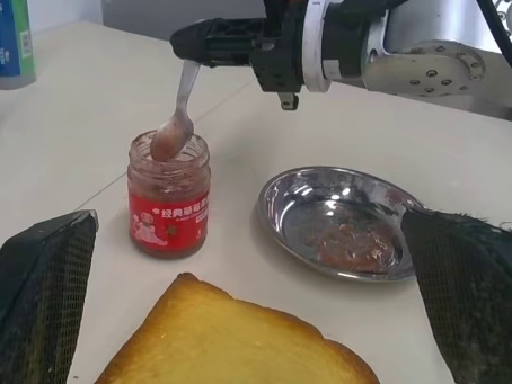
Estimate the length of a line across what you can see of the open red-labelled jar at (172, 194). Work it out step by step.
Physical span ≈ 5.3 cm
Endpoints: (129, 194), (208, 194)
Span in the image = 208 − 129 = 79 px
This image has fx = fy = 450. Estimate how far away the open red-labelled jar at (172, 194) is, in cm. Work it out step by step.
Depth = focal length × physical span / span in the image = 450 × 5.3 / 79 = 30.2 cm
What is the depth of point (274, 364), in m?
0.234
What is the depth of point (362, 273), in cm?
30.5
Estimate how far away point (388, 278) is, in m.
0.296
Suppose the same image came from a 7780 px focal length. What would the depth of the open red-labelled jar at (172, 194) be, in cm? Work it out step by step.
Depth = focal length × physical span / span in the image = 7780 × 5.3 / 79 = 521.9 cm
